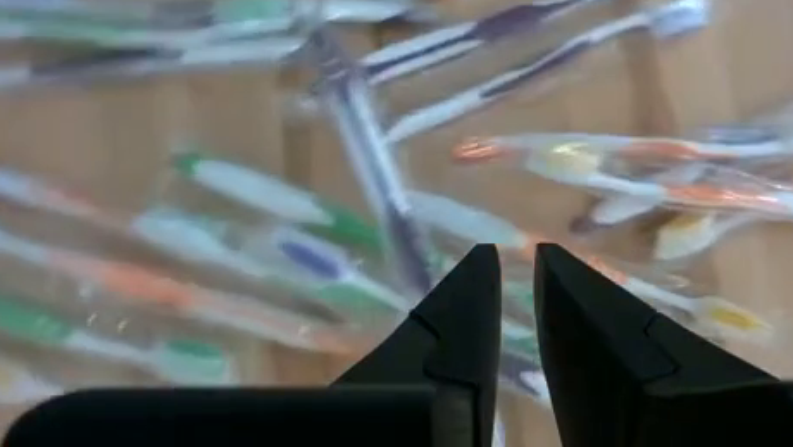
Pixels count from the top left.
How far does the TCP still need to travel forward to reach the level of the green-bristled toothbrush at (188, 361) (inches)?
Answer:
The approach-axis offset between the TCP and the green-bristled toothbrush at (188, 361) is 3.4 in.
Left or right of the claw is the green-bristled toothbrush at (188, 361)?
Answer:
To line up with the green-bristled toothbrush at (188, 361), the gripper must shift left.
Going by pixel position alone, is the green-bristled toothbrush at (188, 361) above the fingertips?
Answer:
No.
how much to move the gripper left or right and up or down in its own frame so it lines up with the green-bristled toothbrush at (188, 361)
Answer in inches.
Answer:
In the gripper's own frame, pointing the fingers straight at the green-bristled toothbrush at (188, 361) calls for a shift of 4.9 in to the left and 3.6 in down.
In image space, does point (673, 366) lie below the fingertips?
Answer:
Yes.
